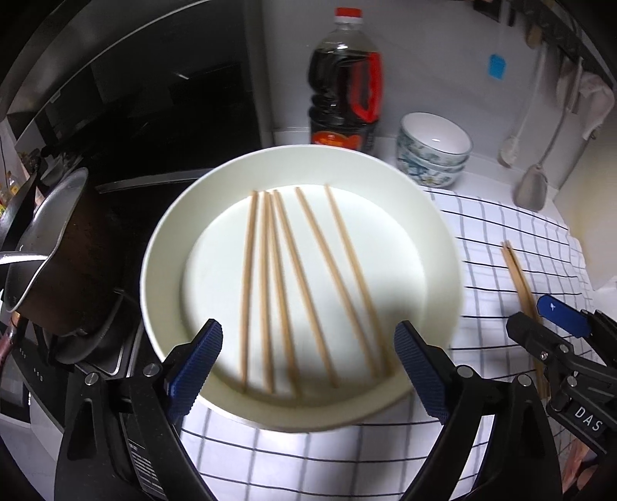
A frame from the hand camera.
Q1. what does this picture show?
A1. it shows a kitchen counter with chopsticks lying in a big pale basin, seen between the dark jaws of a gripper.

Q2. How far apart, point to point, are pixel (279, 230) and the dark sauce bottle located at (345, 96)?
A2. I'd say 18.7 cm.

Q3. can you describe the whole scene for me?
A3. a large off-white basin holding several wooden chopsticks sits on a checked cloth, with a bottle of dark liquid and some stacked bowls behind it. a dark pot is on the stove to the left, and utensils hang on the wall to the right. black gripper parts with blue pads reach in from the bottom.

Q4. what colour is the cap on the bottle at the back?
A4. the cap is red.

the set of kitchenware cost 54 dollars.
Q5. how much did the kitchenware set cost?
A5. it cost 54 dollars.

Q6. Along the viewing direction, how far away is pixel (182, 294)?
A6. The depth is 22.3 cm.

